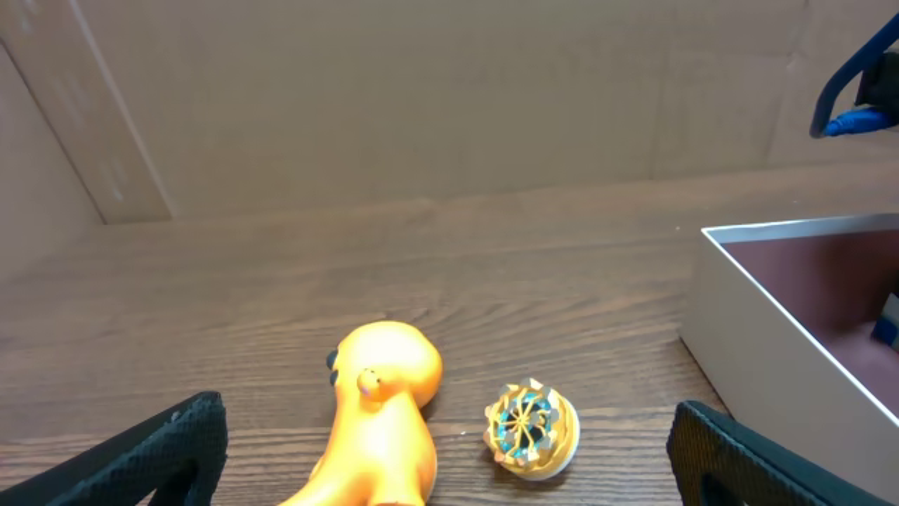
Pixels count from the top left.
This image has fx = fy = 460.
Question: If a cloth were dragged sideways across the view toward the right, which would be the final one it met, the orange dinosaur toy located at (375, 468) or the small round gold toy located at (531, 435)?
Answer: the small round gold toy

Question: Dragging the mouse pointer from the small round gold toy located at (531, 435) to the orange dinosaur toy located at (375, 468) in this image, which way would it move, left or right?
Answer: left

